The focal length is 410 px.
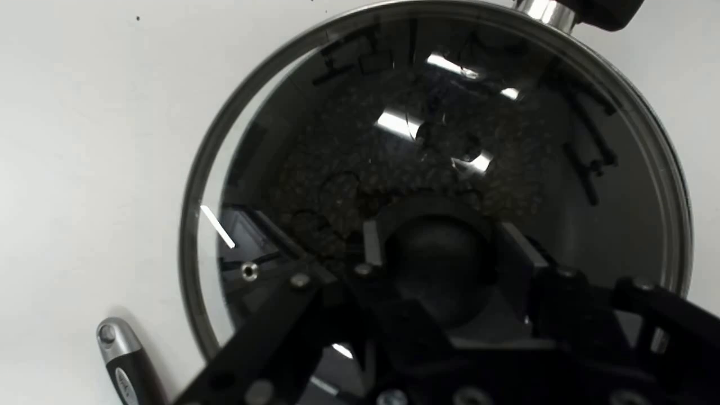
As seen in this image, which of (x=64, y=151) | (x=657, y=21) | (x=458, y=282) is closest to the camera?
(x=458, y=282)

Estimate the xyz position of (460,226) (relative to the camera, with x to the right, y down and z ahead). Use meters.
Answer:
(0.043, 0.010, 0.176)

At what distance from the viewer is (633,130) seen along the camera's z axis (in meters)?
0.215

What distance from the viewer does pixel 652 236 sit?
219 mm

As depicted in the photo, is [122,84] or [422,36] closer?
[422,36]

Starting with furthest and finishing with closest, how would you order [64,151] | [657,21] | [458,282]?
[64,151] > [657,21] > [458,282]

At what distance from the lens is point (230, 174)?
0.240 m

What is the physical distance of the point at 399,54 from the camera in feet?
0.757

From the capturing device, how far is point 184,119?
0.334 meters

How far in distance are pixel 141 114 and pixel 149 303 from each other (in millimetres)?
156

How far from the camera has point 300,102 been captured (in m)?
0.237

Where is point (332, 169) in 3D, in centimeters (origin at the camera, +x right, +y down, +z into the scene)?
(-1.6, -2.0, 24.2)

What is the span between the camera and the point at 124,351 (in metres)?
0.334

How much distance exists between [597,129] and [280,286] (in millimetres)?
196

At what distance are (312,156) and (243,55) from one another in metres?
0.141

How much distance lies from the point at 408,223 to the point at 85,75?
311mm

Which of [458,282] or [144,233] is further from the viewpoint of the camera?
[144,233]

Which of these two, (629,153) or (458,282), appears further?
(629,153)

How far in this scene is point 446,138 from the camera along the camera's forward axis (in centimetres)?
23.6

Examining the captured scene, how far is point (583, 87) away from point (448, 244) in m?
0.124

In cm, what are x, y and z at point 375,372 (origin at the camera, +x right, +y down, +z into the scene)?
(0.4, 4.4, 10.8)

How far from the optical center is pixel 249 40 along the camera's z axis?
1.076 feet

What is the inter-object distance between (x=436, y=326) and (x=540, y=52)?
184mm
